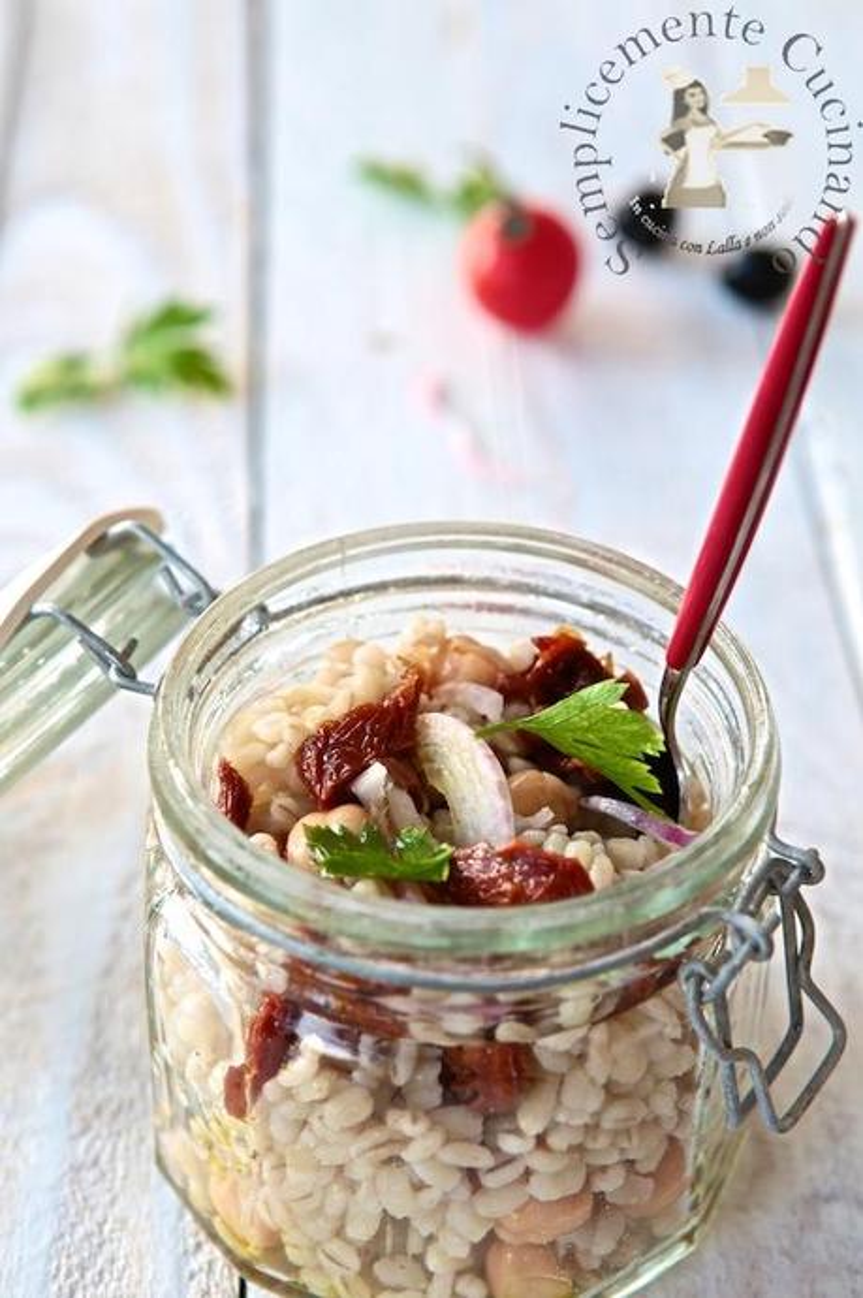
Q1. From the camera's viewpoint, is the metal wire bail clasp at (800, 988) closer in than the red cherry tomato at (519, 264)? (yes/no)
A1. yes

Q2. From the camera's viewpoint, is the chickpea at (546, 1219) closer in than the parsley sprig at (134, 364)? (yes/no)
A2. yes

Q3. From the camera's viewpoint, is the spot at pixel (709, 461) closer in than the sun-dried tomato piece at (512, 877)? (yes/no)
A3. no

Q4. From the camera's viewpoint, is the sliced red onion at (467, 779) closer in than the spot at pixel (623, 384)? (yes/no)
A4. yes

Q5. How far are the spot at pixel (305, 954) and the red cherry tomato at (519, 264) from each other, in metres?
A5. approx. 0.27 m

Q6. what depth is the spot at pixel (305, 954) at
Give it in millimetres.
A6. approx. 390 mm

